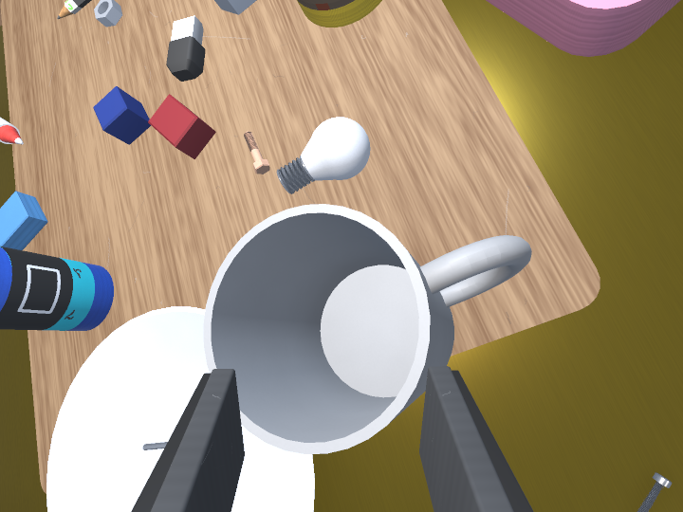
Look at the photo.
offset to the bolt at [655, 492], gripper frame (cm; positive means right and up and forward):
(12.9, -8.0, 3.7)
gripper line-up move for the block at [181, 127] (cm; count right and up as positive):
(-9.8, 5.0)
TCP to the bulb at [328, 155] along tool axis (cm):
14.1
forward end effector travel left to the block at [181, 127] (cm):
20.4
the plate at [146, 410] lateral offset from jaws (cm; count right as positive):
-11.7
